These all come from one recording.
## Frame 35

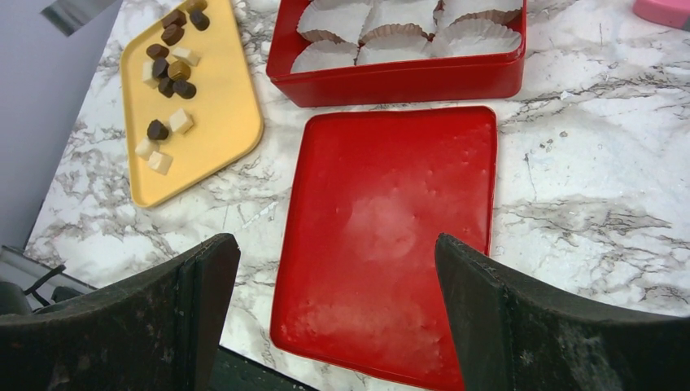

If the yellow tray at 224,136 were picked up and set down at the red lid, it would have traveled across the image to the right.
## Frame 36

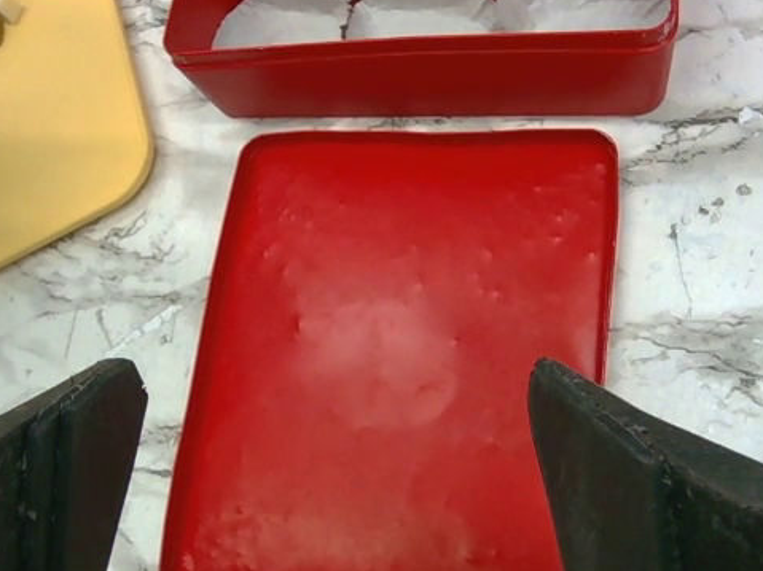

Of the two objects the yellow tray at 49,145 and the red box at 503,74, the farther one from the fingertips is the yellow tray.
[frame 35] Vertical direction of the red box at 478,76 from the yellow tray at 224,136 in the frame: up
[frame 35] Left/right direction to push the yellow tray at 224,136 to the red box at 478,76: right.
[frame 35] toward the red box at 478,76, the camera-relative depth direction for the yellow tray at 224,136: closer
